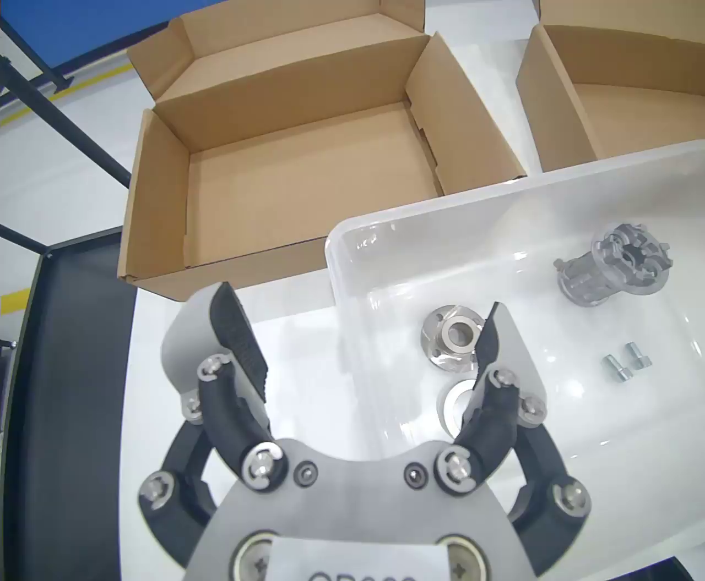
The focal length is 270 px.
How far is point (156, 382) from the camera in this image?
0.808ft

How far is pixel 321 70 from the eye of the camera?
280 mm

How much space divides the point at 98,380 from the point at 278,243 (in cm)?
45.0

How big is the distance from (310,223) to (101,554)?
55.6 centimetres

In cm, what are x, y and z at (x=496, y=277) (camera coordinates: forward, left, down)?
(23.4, -13.4, -1.4)

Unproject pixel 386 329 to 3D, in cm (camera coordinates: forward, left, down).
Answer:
(23.3, -3.5, 3.2)

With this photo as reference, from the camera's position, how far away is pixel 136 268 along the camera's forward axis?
209 millimetres

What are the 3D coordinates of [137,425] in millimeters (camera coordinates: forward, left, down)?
(235, 196, 124)

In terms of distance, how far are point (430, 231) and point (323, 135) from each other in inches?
8.19

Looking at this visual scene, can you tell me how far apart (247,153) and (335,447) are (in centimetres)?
33.1

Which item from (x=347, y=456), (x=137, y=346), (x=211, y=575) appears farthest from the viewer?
(x=137, y=346)

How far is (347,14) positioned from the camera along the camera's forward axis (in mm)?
355

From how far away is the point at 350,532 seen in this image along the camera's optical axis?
52mm

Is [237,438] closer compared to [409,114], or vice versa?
[237,438]

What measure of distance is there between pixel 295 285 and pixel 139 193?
0.542 ft

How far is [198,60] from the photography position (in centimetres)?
35.7

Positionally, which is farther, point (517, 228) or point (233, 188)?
point (233, 188)

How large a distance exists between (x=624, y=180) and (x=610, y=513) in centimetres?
24.3

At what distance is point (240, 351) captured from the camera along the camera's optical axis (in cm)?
9.7

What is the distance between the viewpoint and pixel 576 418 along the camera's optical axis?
0.629 feet

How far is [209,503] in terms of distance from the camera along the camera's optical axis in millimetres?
71

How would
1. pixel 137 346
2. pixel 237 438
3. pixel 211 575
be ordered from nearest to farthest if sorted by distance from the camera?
pixel 211 575 → pixel 237 438 → pixel 137 346

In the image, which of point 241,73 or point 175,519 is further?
point 241,73
